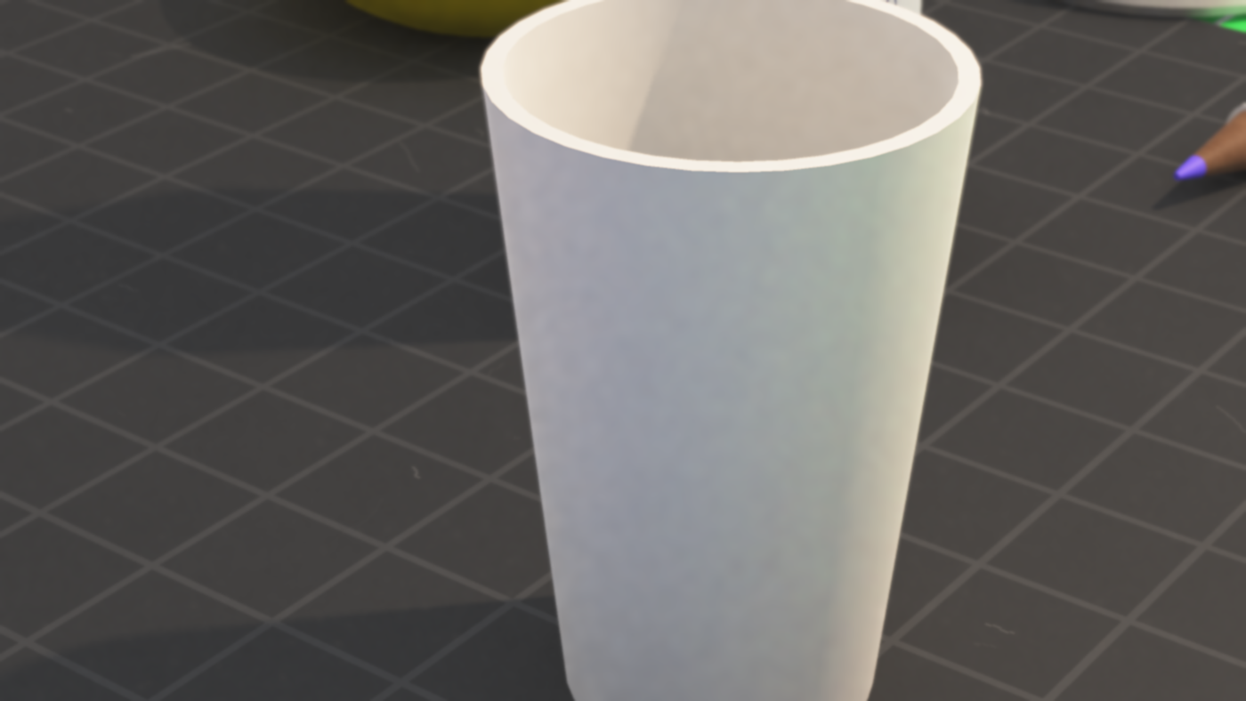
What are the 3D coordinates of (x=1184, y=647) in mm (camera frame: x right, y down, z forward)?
(92, 48, 423)

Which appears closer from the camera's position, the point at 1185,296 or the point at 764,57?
the point at 764,57

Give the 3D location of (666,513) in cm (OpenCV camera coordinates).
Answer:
(0.6, 2.3, 37.1)

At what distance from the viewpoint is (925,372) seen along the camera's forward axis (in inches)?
14.96

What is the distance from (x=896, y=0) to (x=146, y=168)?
0.186m

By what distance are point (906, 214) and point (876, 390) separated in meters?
0.028

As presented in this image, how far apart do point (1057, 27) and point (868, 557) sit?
0.309 metres

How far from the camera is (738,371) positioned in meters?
0.356

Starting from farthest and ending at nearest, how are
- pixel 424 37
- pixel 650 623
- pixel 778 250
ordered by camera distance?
pixel 424 37 → pixel 650 623 → pixel 778 250

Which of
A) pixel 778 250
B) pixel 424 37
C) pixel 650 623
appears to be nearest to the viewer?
pixel 778 250

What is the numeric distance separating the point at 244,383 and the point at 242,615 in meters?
0.079

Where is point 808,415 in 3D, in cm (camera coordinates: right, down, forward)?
(2.6, 0.9, 36.2)

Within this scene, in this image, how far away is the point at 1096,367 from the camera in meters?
0.506

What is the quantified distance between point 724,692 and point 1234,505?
12.1 centimetres

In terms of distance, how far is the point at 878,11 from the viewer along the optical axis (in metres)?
0.388

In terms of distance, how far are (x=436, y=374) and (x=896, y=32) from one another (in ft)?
0.491

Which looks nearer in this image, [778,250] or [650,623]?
[778,250]

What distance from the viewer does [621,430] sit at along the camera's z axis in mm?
366

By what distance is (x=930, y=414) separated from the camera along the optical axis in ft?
1.608

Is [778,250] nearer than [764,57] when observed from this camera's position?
Yes

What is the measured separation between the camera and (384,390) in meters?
0.498

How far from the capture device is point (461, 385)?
1.641 feet

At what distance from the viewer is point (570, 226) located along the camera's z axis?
35.2cm
